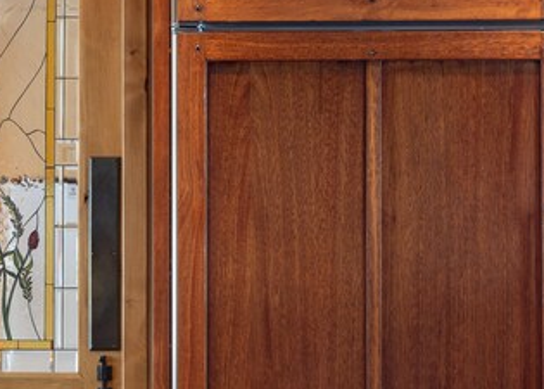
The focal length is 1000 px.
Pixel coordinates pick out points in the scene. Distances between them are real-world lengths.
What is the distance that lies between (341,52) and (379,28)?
94 millimetres

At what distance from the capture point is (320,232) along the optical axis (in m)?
2.11

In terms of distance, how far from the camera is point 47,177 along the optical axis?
2.53 m

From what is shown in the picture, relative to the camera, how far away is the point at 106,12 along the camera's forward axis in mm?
2541

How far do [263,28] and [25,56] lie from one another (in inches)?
28.4

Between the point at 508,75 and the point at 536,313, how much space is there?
19.8 inches

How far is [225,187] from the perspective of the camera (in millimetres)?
2129

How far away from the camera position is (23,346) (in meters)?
2.50

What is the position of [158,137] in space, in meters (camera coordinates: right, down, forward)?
(-0.24, -0.12, 2.14)

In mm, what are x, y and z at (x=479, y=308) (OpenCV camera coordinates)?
(435, 239, 2076)

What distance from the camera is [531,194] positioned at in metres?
2.08

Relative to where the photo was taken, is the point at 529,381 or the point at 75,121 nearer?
the point at 529,381

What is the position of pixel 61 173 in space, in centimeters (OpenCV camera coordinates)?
(-52, -5, 253)

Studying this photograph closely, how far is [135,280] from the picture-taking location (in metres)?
2.42

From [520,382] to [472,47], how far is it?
71cm

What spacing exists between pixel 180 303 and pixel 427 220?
547 millimetres

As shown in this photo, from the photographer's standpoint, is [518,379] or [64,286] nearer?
[518,379]

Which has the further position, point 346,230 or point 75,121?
point 75,121

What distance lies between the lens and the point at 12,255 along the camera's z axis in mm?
2520

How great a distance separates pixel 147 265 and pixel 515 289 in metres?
0.88

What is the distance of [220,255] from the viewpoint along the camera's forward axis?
212cm
